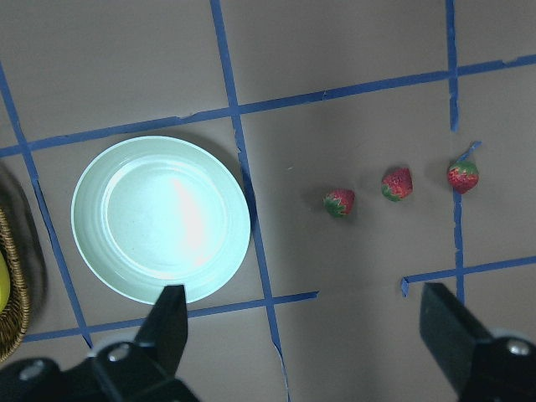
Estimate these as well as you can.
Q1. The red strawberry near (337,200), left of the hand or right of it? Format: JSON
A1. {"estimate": "right"}

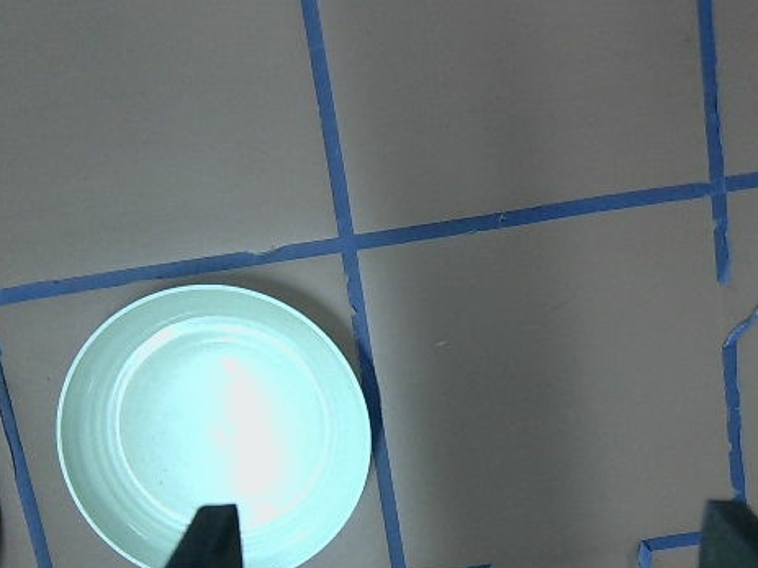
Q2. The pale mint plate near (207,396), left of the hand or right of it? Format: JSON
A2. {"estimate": "left"}

